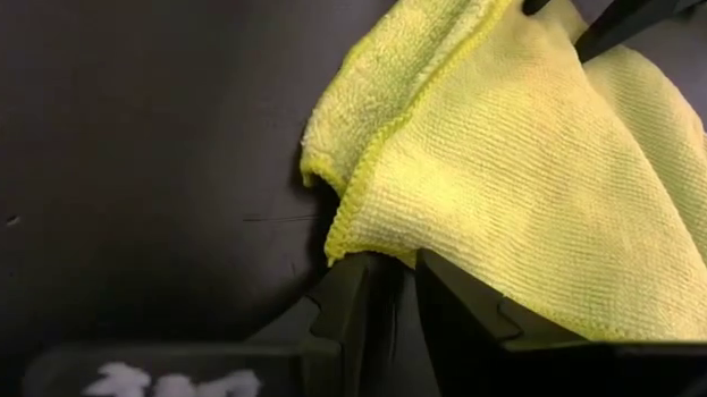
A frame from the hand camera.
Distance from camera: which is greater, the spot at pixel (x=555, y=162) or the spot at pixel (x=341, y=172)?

That's the spot at pixel (x=555, y=162).

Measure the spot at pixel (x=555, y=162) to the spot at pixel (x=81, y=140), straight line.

Around 15 cm.

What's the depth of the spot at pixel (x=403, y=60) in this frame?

Around 13 cm.

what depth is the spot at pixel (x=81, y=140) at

I'd estimate 9 cm.

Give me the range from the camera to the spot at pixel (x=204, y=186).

About 10 cm from the camera.

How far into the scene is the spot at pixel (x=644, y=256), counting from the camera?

The spot at pixel (x=644, y=256) sits about 13 cm away.

